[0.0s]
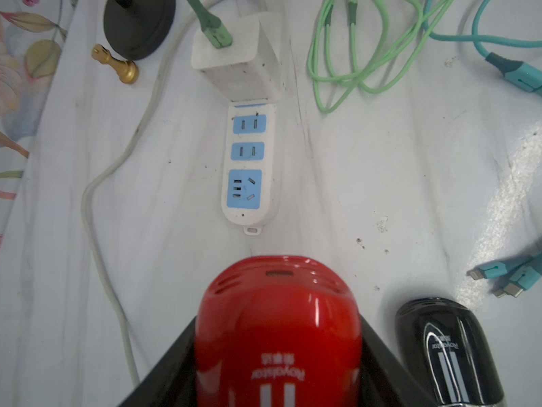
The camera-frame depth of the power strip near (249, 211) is 208 millimetres.
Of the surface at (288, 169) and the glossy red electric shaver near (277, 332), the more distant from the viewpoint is the surface at (288, 169).
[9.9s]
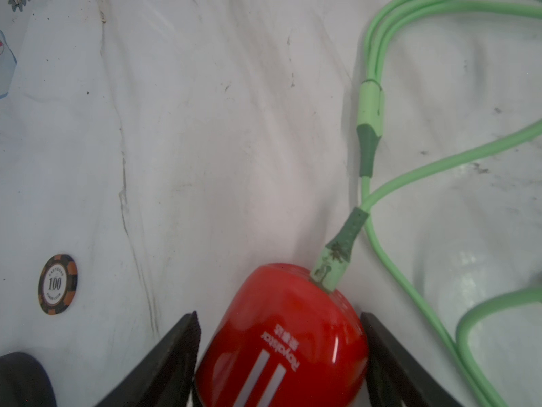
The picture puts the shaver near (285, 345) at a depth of 74 millimetres.
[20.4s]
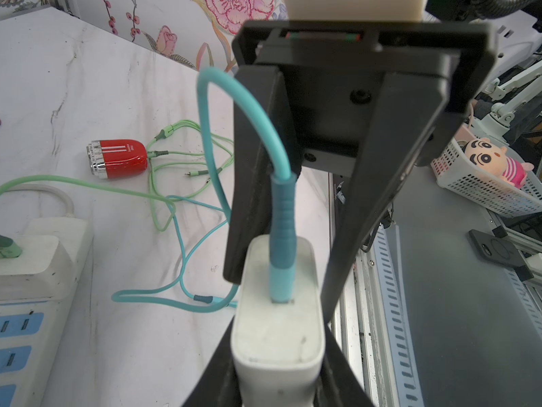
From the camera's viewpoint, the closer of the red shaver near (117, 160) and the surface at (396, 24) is the surface at (396, 24).
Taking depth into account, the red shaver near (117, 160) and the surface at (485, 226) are 866 millimetres apart.
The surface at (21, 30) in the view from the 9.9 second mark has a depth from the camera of 295 millimetres.
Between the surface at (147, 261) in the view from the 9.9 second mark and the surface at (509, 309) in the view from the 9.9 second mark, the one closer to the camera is the surface at (509, 309) in the view from the 9.9 second mark.
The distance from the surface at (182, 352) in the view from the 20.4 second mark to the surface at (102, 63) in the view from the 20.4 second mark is 536 millimetres.
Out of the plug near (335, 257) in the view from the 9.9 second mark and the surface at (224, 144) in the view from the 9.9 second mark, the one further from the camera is the surface at (224, 144) in the view from the 9.9 second mark.
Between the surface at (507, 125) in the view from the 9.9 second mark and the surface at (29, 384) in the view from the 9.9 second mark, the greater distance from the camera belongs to the surface at (29, 384) in the view from the 9.9 second mark.
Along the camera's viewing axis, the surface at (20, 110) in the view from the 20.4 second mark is 354 millimetres out.
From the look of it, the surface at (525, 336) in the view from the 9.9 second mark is 78 millimetres from the camera.
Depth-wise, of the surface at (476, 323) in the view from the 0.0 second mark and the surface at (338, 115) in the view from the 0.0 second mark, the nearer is the surface at (476, 323) in the view from the 0.0 second mark.
